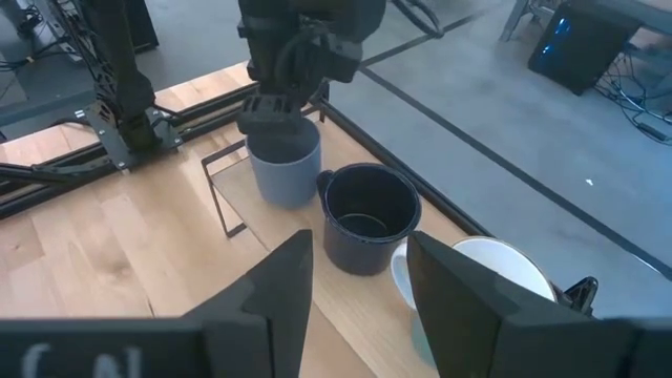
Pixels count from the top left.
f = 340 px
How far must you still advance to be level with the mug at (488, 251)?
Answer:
Around 15.1 centimetres.
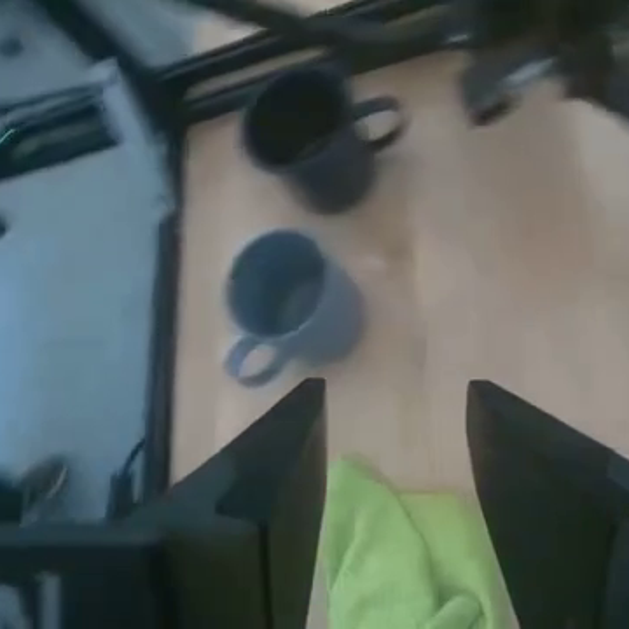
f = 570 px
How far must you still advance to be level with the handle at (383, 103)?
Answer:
Around 41.5 centimetres.
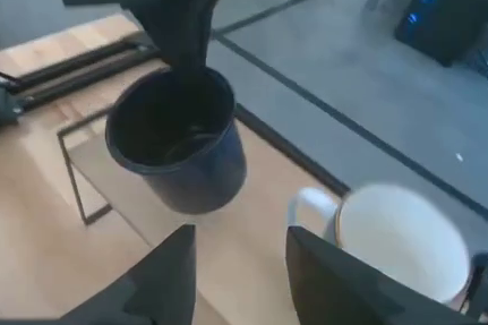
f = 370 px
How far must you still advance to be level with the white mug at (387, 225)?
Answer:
Around 13.6 centimetres.
